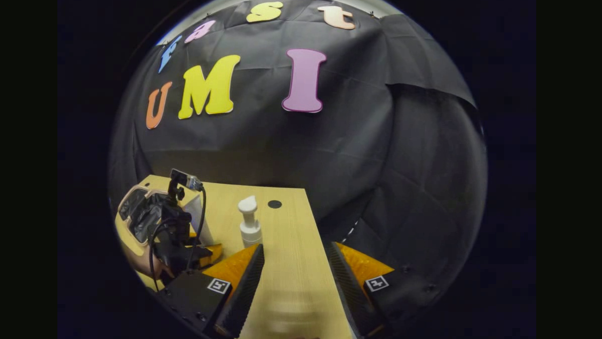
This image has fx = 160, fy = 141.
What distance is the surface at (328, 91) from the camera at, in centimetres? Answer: about 64.0 cm
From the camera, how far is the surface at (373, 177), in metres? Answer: about 0.863 m
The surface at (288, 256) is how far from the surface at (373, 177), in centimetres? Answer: about 68.5 cm
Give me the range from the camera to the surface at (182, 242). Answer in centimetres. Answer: about 20.2 cm
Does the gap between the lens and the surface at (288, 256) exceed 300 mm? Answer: yes
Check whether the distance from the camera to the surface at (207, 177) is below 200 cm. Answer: yes
